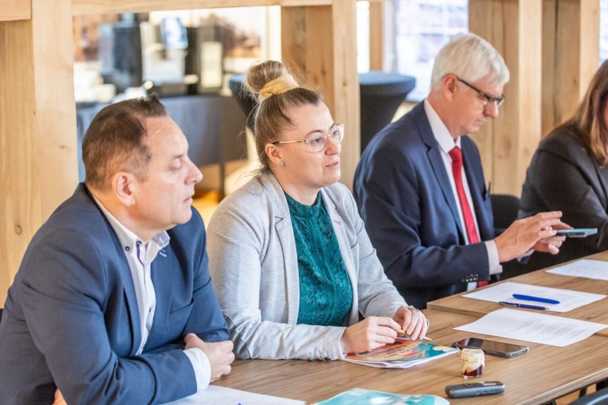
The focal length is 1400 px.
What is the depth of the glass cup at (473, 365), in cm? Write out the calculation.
Edges: (472, 348), (472, 378)
Real span across the line of sight ~ 6.5 cm
Apparent span = 378 - 348 = 30 px
Depth = focal length * real span / apparent span = 1400 * 6.5 / 30 = 303.3 cm
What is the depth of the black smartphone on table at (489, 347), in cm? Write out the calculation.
Edges: (454, 341), (525, 353)
Real span across the line of sight ~ 17.0 cm
Apparent span = sqrt((525 - 454)**2 + (353 - 341)**2) = 72 px
Depth = focal length * real span / apparent span = 1400 * 17.0 / 72 = 330.6 cm
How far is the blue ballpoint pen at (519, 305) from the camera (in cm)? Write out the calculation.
Edges: (498, 303), (546, 308)
Real span across the line of sight ~ 13.6 cm
Apparent span = sqrt((546 - 498)**2 + (308 - 303)**2) = 48 px
Depth = focal length * real span / apparent span = 1400 * 13.6 / 48 = 396.7 cm
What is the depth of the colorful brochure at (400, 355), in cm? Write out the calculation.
Edges: (345, 354), (451, 354)
Real span across the line of sight ~ 25.0 cm
Apparent span = 451 - 345 = 106 px
Depth = focal length * real span / apparent span = 1400 * 25.0 / 106 = 330.2 cm
